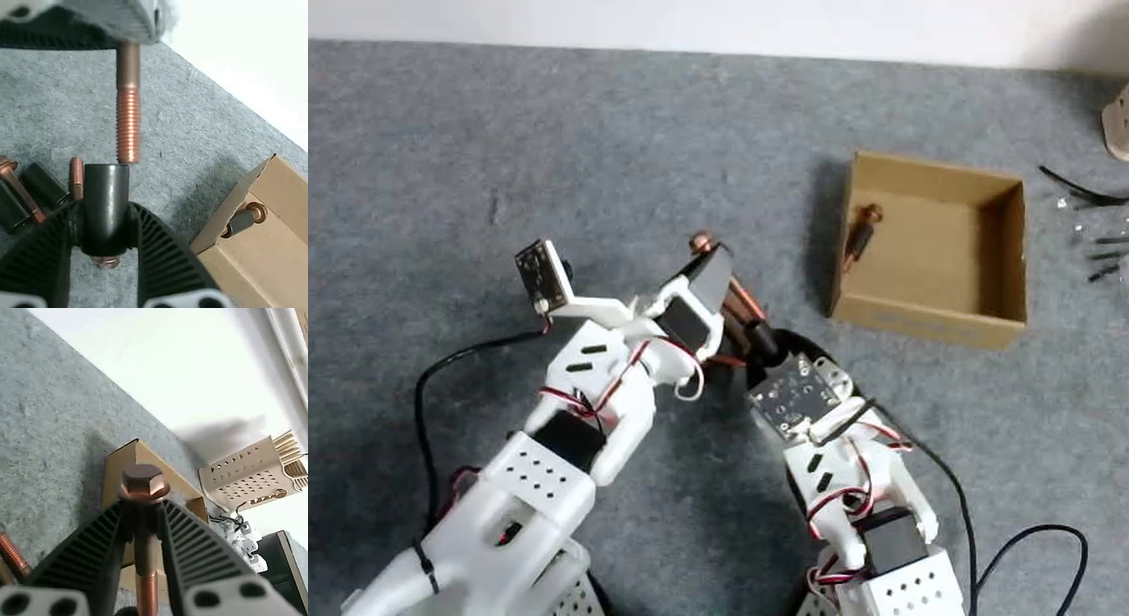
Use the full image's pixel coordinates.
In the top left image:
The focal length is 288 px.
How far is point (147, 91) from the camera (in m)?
0.341
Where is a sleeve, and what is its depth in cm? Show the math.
Position in the image: (106, 204)
Edge pixels: (104, 163), (104, 256)
Size in pixels = 256 − 163 = 93 px
True size ≈ 3.6 cm
Depth = focal length × true size / size in pixels = 288 × 3.6 / 93 = 11.1 cm
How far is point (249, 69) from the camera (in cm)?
40.2
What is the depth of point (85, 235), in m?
0.116
